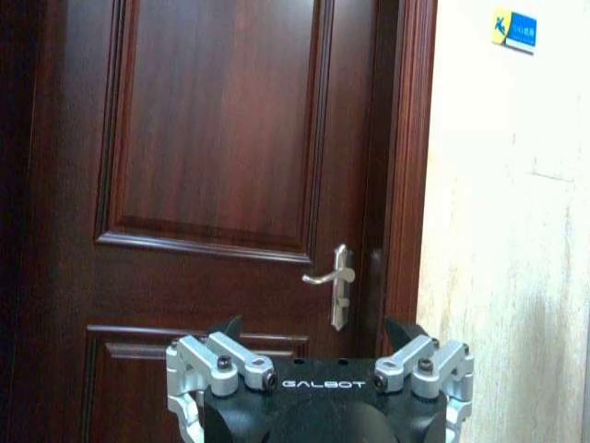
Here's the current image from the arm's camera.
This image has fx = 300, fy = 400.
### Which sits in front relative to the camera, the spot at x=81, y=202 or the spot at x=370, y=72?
the spot at x=81, y=202

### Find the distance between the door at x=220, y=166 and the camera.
63.3 centimetres

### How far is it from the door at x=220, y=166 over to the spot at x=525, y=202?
66.9 centimetres

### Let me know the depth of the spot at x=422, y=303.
61.2 centimetres

